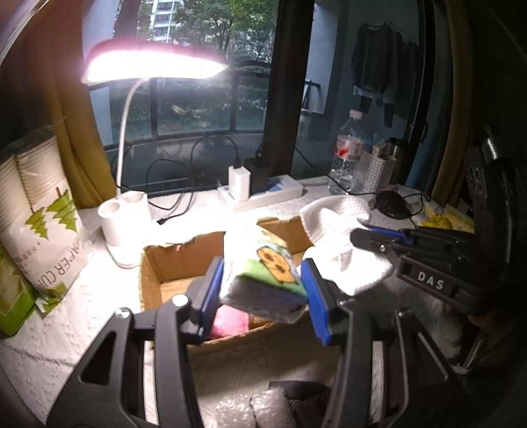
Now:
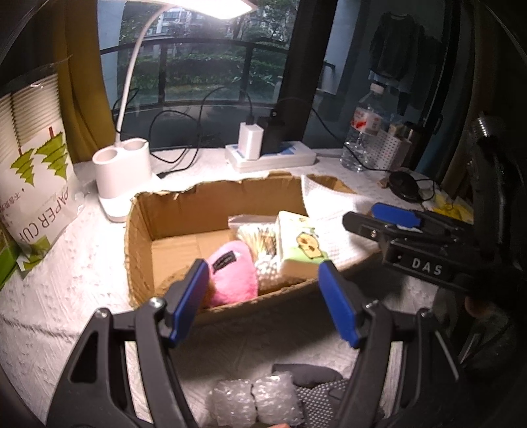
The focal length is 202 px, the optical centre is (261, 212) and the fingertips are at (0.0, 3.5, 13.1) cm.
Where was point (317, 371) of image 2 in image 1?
[306, 385]
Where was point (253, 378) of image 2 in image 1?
[252, 393]
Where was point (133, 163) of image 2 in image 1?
[134, 213]
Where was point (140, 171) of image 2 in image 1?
[141, 220]
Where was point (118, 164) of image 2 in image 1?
[121, 215]
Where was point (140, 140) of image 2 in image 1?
[139, 192]
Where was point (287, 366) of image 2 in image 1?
[281, 382]
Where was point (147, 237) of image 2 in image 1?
[156, 282]
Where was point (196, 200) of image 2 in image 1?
[196, 248]
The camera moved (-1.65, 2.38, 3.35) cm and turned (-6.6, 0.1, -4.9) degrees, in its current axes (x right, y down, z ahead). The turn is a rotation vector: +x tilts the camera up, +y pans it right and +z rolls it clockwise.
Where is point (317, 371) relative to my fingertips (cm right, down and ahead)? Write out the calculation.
In image 1: (306, 385)
Lens distortion: too large to triangulate
Estimated depth ≈ 12.3 cm
Right of the camera ≈ 4.5 cm
Down from the camera ≈ 13.0 cm
Offset = (right, down, depth) - fingertips = (4.5, 13.0, 12.3) - (0.0, 3.5, 13.1) = (4.5, 9.5, -0.8) cm
Between the fingers? no
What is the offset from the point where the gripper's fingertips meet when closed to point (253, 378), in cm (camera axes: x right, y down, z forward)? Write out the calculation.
In image 1: (252, 393)
Lens distortion: too large to triangulate
Estimated depth ≈ 12.9 cm
Right of the camera ≈ -0.7 cm
Down from the camera ≈ 14.1 cm
Offset = (right, down, depth) - fingertips = (-0.7, 14.1, 12.9) - (0.0, 3.5, 13.1) = (-0.7, 10.6, -0.2) cm
Between the fingers? no
